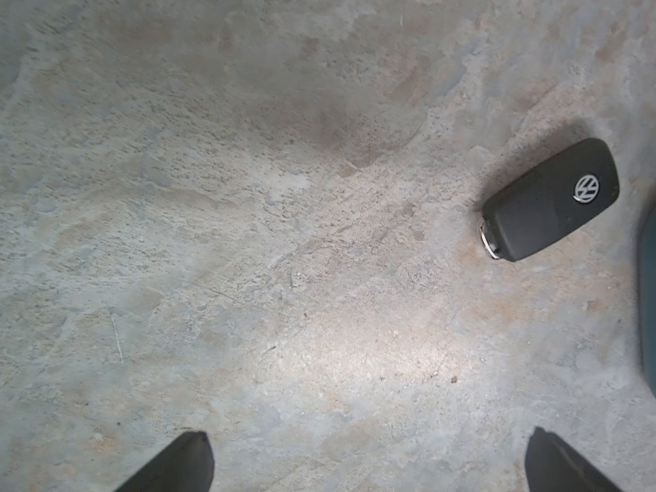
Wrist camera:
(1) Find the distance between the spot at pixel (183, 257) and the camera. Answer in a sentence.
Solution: The spot at pixel (183, 257) appears at a camera distance of 16.8 centimetres.
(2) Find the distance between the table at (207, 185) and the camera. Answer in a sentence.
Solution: The table at (207, 185) appears at a camera distance of 16.0 centimetres.
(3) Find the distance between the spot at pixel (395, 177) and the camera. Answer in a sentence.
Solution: The spot at pixel (395, 177) appears at a camera distance of 16.1 centimetres.
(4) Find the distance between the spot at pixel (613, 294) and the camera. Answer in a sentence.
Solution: The spot at pixel (613, 294) appears at a camera distance of 17.8 centimetres.
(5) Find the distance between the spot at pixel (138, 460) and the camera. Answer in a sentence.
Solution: The spot at pixel (138, 460) appears at a camera distance of 19.3 centimetres.
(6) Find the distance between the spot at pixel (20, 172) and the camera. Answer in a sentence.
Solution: The spot at pixel (20, 172) appears at a camera distance of 15.8 centimetres.
